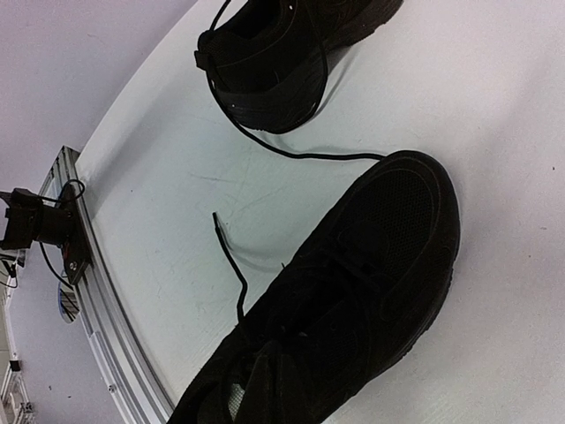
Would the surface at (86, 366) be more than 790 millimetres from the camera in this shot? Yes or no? no
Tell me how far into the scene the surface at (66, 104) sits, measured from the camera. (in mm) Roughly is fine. 468 millimetres
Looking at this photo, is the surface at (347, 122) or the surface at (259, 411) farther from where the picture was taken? the surface at (347, 122)
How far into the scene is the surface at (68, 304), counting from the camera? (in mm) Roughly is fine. 410 millimetres
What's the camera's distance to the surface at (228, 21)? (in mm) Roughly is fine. 245 millimetres
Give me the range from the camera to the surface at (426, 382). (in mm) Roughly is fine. 184 millimetres
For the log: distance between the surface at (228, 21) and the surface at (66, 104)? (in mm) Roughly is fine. 424 millimetres
